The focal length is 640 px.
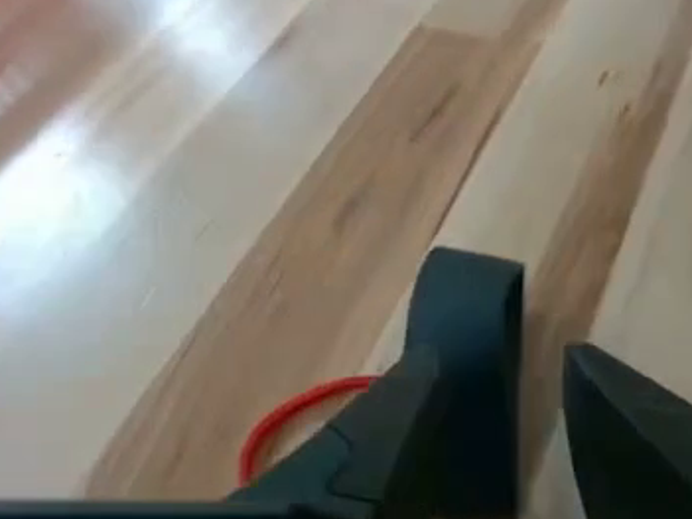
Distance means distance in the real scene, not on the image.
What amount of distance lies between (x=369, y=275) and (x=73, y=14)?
6.82 inches

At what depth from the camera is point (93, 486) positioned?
143 mm

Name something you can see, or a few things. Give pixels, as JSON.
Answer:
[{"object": "thick band", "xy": [474, 377]}]

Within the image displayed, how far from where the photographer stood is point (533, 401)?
13.1 cm

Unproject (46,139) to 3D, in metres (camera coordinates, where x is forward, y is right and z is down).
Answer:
(0.216, -0.092, -0.037)

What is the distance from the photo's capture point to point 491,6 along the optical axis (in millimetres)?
212

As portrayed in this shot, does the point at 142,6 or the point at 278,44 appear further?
the point at 142,6

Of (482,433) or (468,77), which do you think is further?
(468,77)

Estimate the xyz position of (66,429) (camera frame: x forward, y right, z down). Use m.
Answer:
(0.153, -0.061, 0.038)

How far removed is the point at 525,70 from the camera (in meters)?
0.190

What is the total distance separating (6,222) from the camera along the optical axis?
0.197 m

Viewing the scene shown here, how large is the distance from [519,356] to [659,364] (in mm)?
30

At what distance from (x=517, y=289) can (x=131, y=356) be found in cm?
9.3

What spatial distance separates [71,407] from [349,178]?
0.087 metres

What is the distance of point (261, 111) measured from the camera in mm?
203

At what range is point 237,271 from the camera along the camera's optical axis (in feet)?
0.552

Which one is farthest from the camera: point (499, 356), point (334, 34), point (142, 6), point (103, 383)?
point (142, 6)

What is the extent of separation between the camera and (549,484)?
12.0 centimetres
